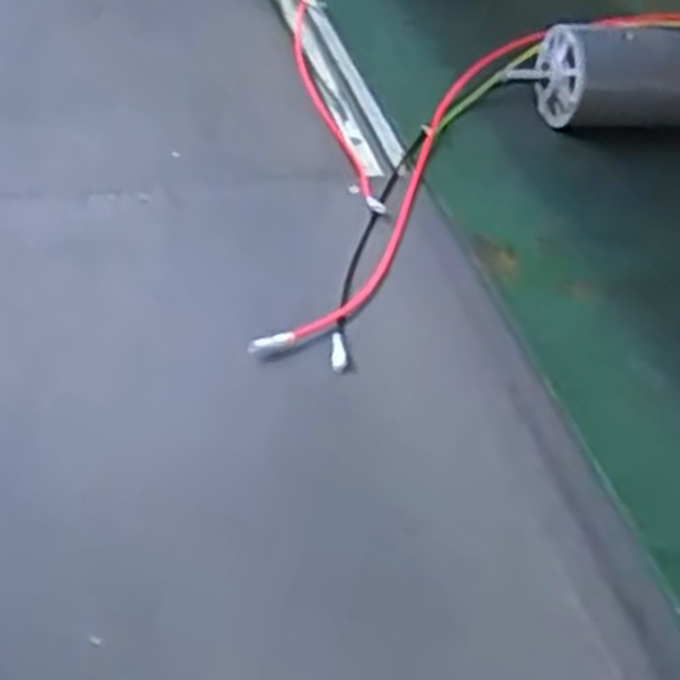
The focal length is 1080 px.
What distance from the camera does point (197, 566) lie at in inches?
19.05

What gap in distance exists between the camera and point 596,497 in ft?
1.75

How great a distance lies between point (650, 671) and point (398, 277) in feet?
0.89

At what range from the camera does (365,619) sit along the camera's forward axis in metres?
0.47

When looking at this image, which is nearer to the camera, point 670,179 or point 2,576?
point 2,576

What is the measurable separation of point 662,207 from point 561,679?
42.0cm

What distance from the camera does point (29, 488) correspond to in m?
0.51

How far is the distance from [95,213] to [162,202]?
1.79 inches

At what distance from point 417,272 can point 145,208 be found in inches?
7.13

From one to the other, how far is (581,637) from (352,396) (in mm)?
163

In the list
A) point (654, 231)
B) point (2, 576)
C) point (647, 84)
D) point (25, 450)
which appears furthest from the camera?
point (647, 84)

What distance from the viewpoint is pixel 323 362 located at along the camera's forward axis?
0.59 metres

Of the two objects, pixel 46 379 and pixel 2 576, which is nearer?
pixel 2 576

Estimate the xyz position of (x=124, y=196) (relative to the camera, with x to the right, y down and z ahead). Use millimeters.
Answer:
(-141, -94, 692)

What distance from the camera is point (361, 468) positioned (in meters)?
0.53

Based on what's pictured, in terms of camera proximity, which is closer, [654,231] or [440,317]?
[440,317]

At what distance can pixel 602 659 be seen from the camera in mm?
466

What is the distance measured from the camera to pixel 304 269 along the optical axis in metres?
0.64

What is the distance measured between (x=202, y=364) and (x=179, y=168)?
0.20 m

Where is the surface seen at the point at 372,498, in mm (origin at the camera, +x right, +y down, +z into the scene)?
(14, 72, 515)

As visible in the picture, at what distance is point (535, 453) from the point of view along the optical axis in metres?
0.55

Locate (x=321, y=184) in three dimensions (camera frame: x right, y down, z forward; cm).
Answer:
(-1.2, -10.6, 72.6)

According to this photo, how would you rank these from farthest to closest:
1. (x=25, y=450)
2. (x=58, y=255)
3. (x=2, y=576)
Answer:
(x=58, y=255), (x=25, y=450), (x=2, y=576)
